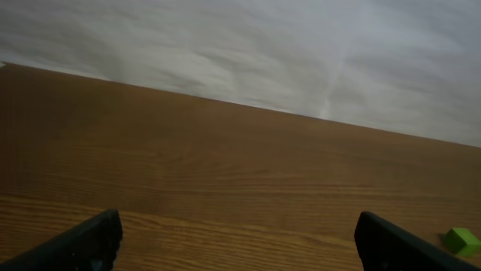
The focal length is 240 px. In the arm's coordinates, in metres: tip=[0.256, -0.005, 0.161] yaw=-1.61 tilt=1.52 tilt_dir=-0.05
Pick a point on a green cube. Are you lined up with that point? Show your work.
Green cube: at (462, 241)
Spot straight below the gripper: below the image
Gap right in the image ≈ 0.338 m
Gap up in the image ≈ 0.159 m
Image right, in the arm's axes = (cos(yaw), sin(yaw)) = (cos(-1.61), sin(-1.61)) = (-0.039, -0.999)
Image up, in the arm's axes = (-sin(yaw), cos(yaw)) = (0.999, -0.039)
Move = gap right * image right + gap up * image up = 0.338 * (-0.039, -0.999) + 0.159 * (0.999, -0.039) = (0.146, -0.344) m
Goal = tip + move = (0.256, -0.005) + (0.146, -0.344) = (0.402, -0.349) m
Length of the move = sqrt(0.146^2 + (-0.344)^2) = 0.374 m
Lined up (within 0.02 m)? 0.374 >= 0.02, so no
